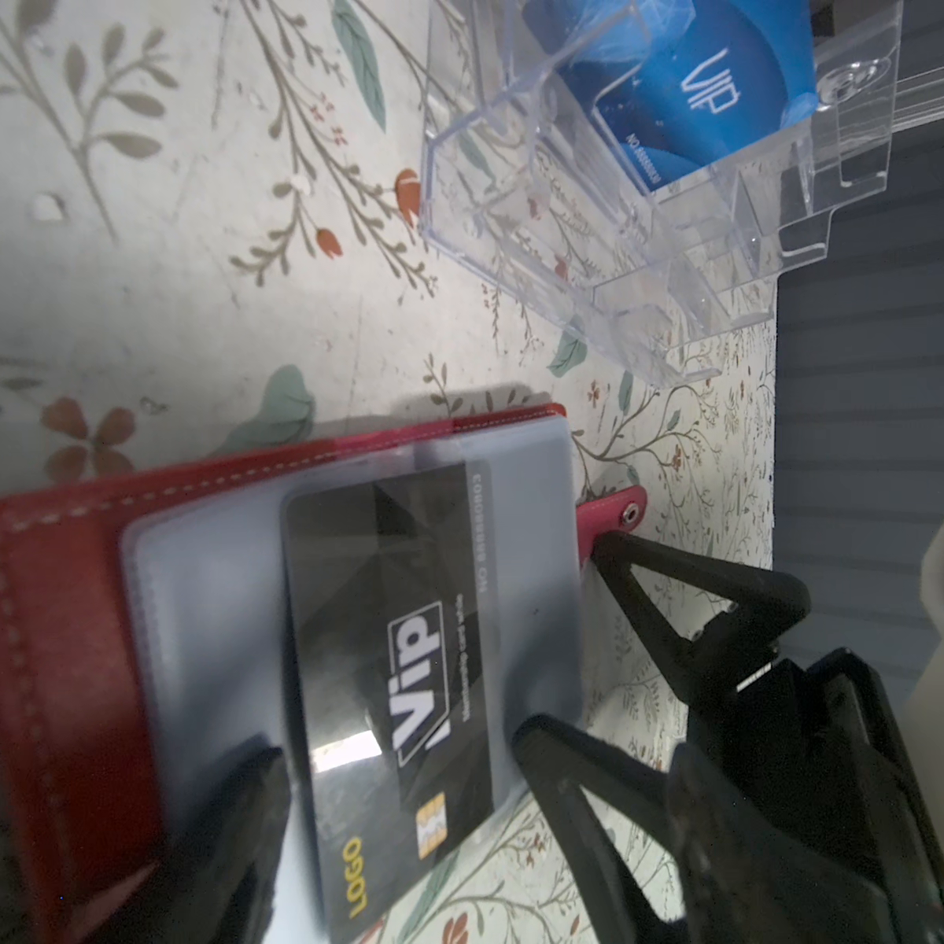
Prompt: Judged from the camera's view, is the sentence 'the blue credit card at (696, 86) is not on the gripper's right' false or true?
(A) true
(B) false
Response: B

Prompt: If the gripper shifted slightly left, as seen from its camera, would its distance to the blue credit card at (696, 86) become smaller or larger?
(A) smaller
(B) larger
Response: B

